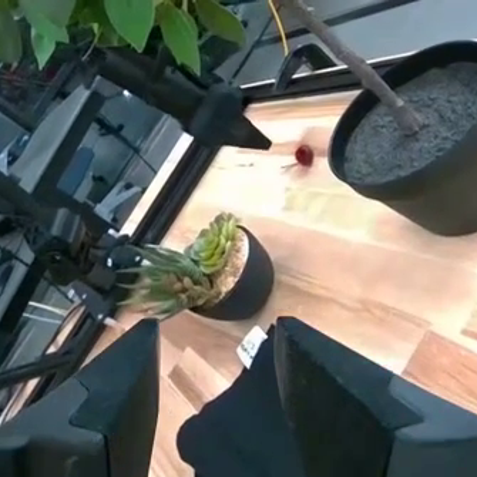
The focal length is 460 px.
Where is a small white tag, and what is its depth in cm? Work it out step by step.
Location: (248, 348)
Edge pixels: (241, 360), (259, 328)
Size in pixels = √((259 − 241)² + (360 − 328)²) = 37 px
Actual size ≈ 3.6 cm
Depth = focal length × actual size ÷ size in pixels = 460 × 3.6 ÷ 37 = 44.8 cm
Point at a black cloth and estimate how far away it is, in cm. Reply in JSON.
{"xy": [235, 442], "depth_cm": 38.7}
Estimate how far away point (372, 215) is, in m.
0.426
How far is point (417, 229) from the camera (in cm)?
38.0
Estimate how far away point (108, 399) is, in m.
0.067
